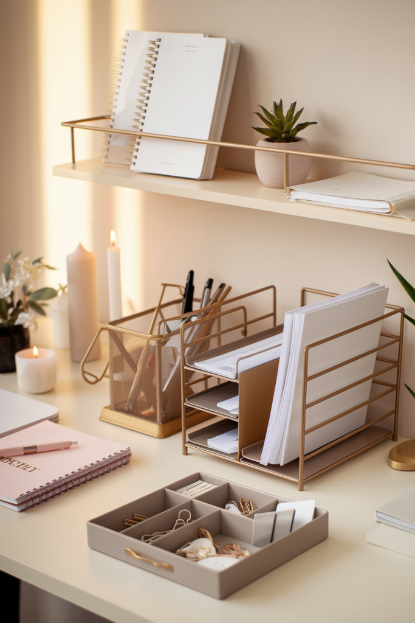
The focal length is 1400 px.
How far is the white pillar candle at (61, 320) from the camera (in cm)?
233.5
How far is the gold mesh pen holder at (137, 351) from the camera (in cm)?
199.2
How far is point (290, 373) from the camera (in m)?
1.837
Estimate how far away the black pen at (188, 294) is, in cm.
209.8
